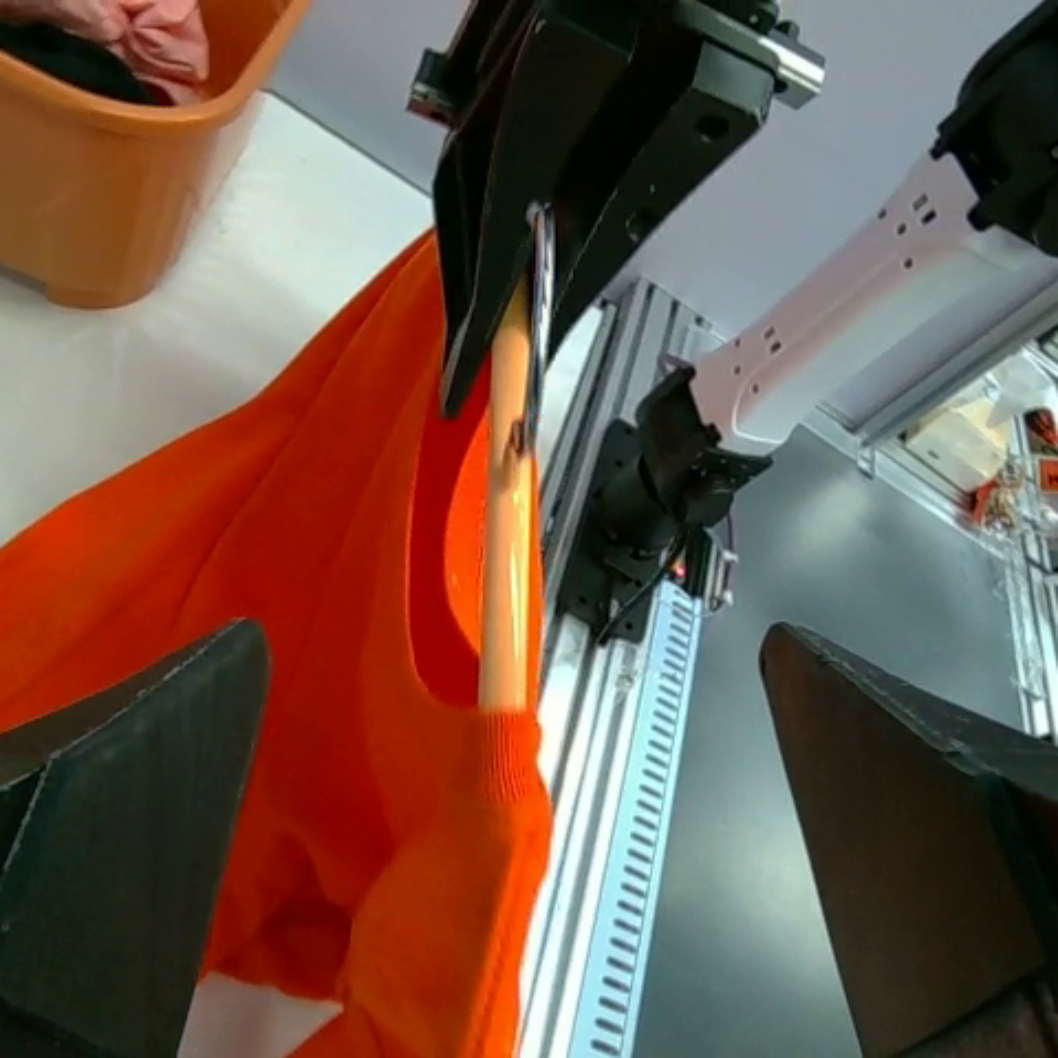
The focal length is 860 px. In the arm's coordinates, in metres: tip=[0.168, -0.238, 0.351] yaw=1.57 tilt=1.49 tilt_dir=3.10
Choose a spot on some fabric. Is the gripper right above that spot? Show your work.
Fabric: pixel (413, 891)
Where the gripper would land: (180, 947)
Offset right in the picture ≈ 0.018 m
Offset up in the picture ≈ -0.021 m, ignoring height (the point only appears above the landing spot because of the viewpoint)
Picture right, in the arm's axes = (cos(yaw), sin(yaw)) = (cos(1.57), sin(1.57)) = (0.001, 1.000)
Picture up, in the arm's axes = (-sin(yaw), cos(yaw)) = (-1.000, 0.001)
Move = offset right × picture right + offset up × picture up = 0.018 × (0.001, 1.000) + (-0.021) × (-1.000, 0.001) = (0.021, 0.018) m
Goal = tip + move = (0.168, -0.238) + (0.021, 0.018) = (0.189, -0.220) m
Length of the move = √(0.021² + 0.018²) = 0.028 m
Lined up (within 0.02 m)? 0.028 ≥ 0.02, so no
